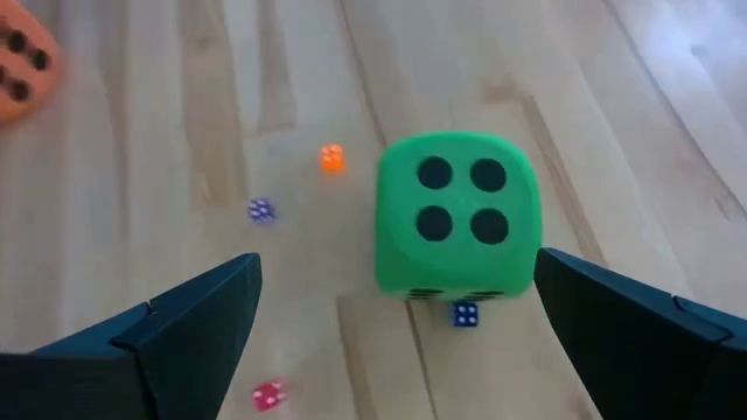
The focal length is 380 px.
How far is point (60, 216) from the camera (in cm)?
27.1
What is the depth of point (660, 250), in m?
0.24
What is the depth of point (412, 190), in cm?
18.0
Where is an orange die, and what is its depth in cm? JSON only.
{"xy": [330, 155], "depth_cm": 26.3}
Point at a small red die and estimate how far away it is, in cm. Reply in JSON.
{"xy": [269, 394], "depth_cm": 21.6}
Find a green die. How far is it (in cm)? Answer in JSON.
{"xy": [458, 194], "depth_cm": 17.8}
